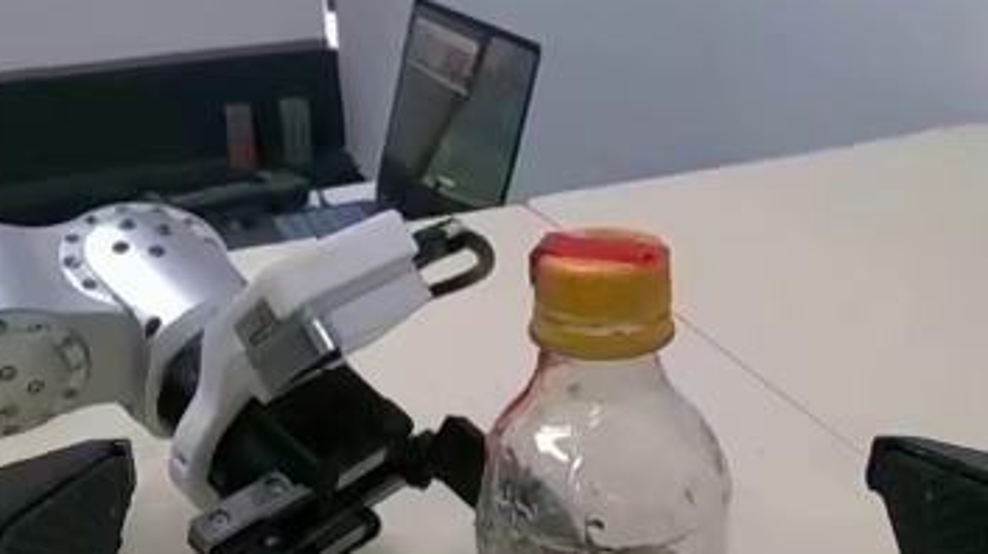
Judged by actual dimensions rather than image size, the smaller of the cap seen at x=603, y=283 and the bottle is the cap.
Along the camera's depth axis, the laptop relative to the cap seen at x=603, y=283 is farther.
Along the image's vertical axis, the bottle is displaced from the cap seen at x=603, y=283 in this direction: down.
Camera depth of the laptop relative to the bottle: farther.
